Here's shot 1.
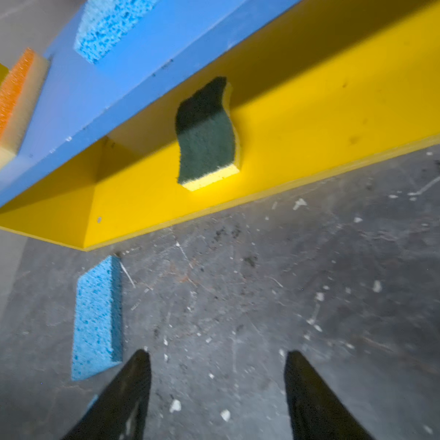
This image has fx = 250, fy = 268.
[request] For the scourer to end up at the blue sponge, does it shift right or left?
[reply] left
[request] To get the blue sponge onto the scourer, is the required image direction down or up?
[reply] up
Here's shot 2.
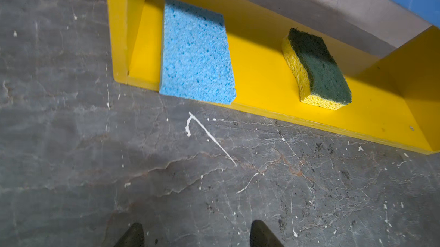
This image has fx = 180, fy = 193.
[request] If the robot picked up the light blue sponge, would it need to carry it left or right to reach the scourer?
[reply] right
